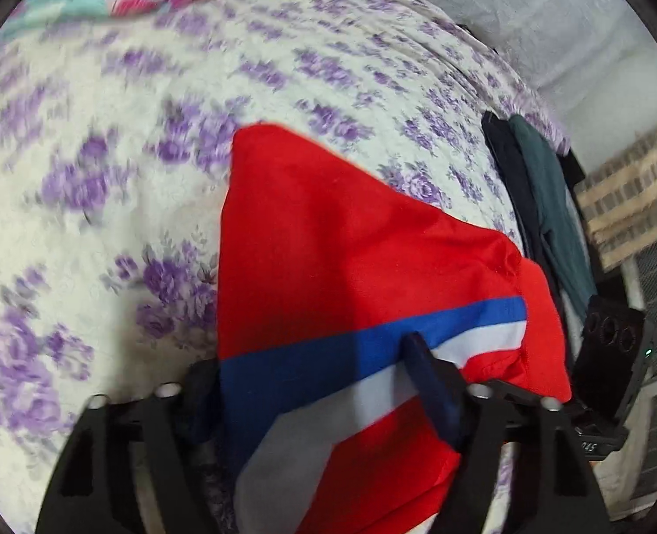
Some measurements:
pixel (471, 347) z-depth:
12.6cm
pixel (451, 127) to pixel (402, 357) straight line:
33.9cm
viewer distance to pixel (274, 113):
16.2cm
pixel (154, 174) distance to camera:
11.1cm
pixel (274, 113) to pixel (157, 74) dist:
9.1cm
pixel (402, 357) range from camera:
10.7cm
